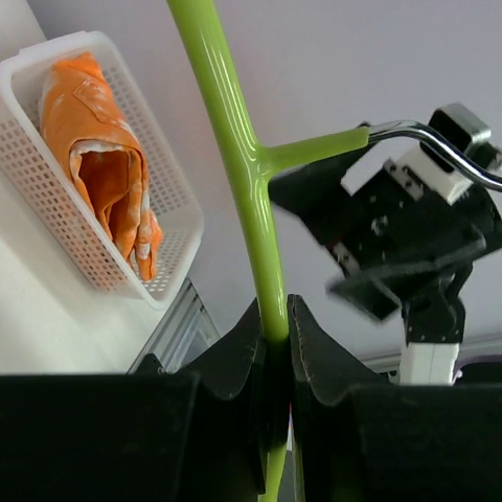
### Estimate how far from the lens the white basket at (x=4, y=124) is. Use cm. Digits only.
43.2

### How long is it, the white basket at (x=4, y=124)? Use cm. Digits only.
35.3

